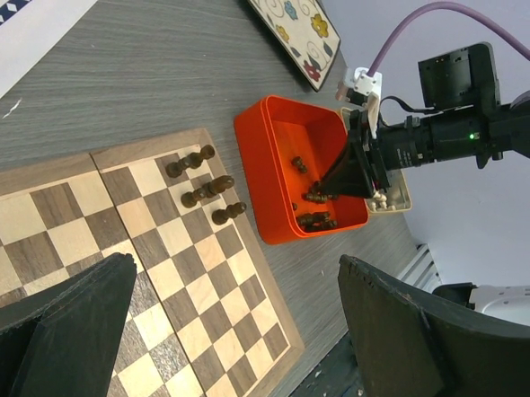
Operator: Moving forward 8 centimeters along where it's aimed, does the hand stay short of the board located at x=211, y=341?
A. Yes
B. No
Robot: B.
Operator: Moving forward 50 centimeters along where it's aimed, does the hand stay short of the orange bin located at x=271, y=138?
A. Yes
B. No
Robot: B.
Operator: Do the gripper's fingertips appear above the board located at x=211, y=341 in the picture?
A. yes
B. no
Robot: A.
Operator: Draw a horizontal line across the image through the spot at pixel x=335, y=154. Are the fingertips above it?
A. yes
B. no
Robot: B.
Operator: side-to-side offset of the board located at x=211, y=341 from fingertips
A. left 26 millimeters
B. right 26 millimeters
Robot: A.
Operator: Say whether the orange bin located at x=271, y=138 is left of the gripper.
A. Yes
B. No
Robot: B.
